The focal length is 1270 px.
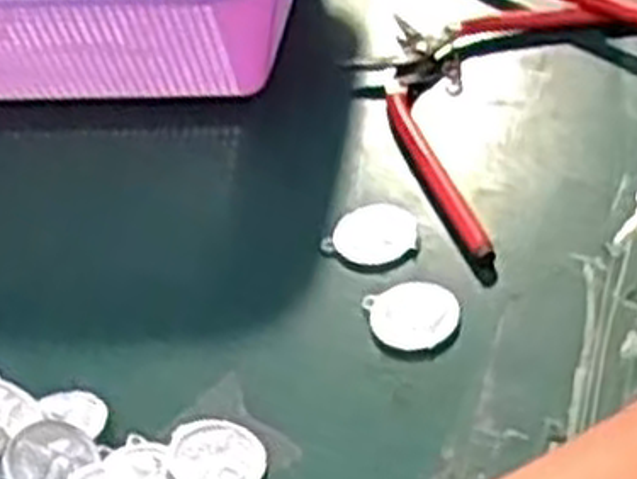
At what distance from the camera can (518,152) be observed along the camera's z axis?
1.601 ft

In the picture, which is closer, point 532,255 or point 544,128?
point 532,255

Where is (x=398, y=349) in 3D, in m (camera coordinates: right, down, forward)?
(0.027, 0.036, 0.422)

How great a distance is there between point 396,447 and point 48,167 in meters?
0.193

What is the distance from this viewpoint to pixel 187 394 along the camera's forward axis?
42.2cm

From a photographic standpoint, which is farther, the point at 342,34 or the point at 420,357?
the point at 342,34

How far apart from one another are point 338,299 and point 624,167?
0.412 ft

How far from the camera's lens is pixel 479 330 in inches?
16.64

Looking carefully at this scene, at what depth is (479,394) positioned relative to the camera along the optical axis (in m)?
0.401

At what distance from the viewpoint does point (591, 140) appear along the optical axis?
0.493 m

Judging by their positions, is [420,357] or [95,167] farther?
[95,167]

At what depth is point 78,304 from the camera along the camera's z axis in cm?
45.7

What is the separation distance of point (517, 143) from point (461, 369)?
0.117 meters

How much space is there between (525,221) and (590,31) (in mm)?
119

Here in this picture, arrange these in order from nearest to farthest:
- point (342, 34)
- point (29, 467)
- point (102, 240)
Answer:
point (29, 467), point (102, 240), point (342, 34)

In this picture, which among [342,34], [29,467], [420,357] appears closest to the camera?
[29,467]

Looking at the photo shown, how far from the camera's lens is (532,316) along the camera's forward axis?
423 mm

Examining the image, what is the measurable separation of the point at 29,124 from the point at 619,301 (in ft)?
0.828

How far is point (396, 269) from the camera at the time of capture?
1.464 ft

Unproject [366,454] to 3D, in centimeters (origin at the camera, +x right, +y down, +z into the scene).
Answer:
(1.5, 6.6, 39.3)

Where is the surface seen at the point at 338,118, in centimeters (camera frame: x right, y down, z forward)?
(0.9, -5.0, 52.4)

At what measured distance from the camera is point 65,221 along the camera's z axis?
482 mm

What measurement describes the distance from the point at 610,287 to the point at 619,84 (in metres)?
0.113
